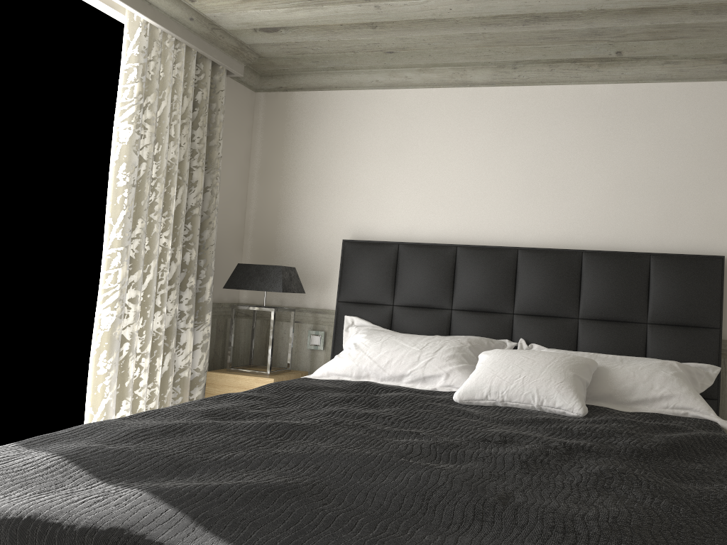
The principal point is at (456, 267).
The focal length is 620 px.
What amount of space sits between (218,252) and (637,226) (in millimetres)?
2779

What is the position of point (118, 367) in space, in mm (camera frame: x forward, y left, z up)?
(3351, 1825, -541)

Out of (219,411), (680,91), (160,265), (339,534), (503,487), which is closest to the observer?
(339,534)

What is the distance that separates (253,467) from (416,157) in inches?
111

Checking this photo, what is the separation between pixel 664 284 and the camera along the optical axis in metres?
3.63

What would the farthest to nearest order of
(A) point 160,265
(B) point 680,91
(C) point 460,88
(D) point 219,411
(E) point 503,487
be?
1. (C) point 460,88
2. (B) point 680,91
3. (A) point 160,265
4. (D) point 219,411
5. (E) point 503,487

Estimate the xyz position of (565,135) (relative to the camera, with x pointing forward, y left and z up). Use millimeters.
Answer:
(3961, -697, 843)

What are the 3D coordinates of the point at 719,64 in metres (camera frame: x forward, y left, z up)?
(3.66, -1.55, 1.20)

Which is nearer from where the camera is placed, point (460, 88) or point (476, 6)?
point (476, 6)

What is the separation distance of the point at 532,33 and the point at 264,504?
2.90m

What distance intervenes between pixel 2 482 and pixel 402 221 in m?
2.94

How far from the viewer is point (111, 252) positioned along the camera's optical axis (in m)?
3.24

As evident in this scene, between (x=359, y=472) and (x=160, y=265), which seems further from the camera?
(x=160, y=265)

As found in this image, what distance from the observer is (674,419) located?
9.59 ft

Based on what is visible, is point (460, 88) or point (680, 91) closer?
point (680, 91)

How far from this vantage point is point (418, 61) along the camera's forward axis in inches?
158

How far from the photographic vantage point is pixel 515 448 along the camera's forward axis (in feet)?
6.76

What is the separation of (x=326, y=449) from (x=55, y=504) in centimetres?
75

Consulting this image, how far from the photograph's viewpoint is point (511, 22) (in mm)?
3353

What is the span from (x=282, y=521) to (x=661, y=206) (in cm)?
307

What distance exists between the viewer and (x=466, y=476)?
171 centimetres

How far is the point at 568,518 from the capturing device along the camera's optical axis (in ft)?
4.71

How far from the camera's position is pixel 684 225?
12.3 ft
